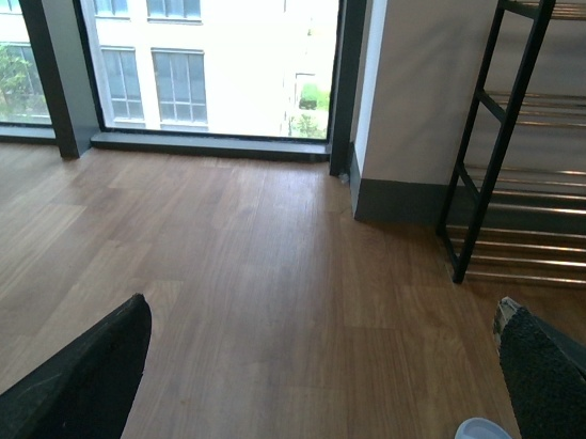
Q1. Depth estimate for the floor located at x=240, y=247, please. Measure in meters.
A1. I'd say 0.962 meters.

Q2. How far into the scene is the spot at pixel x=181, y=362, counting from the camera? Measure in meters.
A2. 0.686 meters from the camera.

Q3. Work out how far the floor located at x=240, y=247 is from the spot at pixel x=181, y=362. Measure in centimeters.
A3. ~33.0 centimeters

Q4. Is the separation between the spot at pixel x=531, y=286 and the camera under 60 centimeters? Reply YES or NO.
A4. NO

